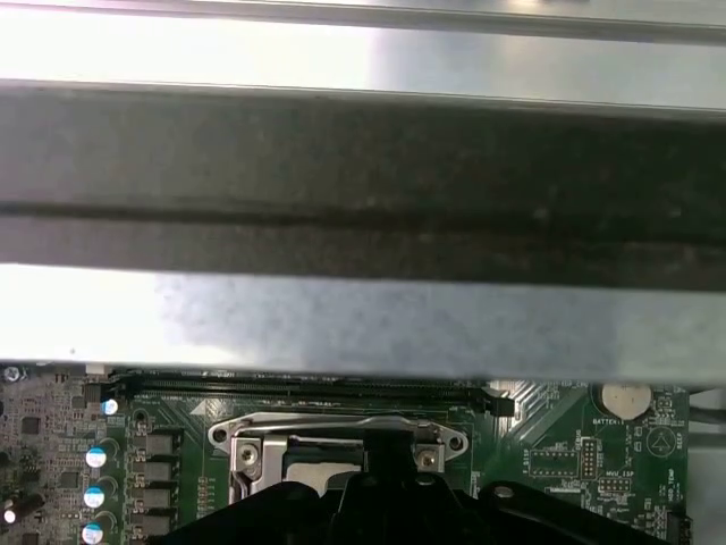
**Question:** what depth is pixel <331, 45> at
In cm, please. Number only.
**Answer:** 20.7

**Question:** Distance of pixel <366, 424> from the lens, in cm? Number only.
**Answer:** 17.7

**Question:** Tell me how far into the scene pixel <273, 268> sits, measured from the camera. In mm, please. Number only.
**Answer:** 35

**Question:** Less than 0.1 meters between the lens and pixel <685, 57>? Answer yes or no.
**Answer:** no

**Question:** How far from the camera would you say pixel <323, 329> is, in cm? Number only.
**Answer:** 3.3

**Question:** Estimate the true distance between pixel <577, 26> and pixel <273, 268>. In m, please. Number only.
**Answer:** 0.237

